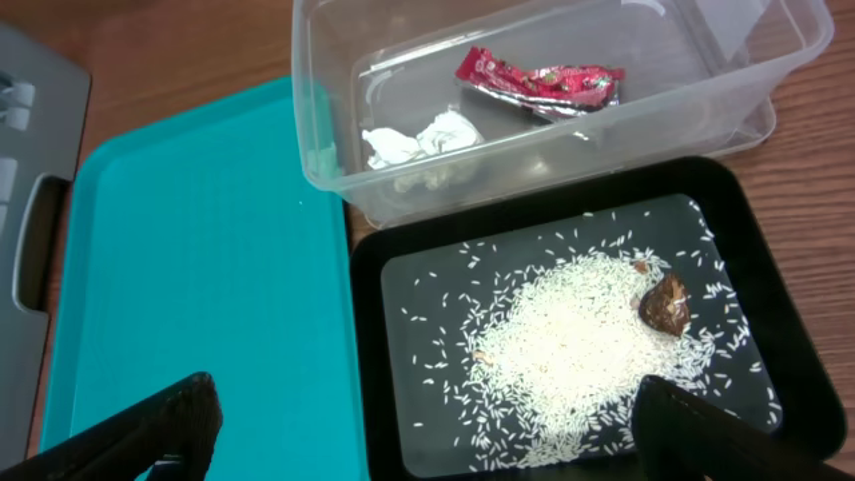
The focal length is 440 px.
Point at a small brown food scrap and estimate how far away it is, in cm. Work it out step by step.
Pixel: (663, 309)
Endpoints: (652, 290), (686, 324)
Span in pixels = sqrt((686 - 652)^2 + (324 - 290)^2) = 48 px
Actual span ≈ 2.9 cm
Distance from the camera = focal length * actual span / span in pixels = 440 * 2.9 / 48 = 26.6 cm
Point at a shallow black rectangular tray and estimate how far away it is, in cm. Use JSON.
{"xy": [696, 178], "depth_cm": 29.9}
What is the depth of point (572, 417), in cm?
28.9
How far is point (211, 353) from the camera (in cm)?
37.5
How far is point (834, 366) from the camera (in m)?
0.265
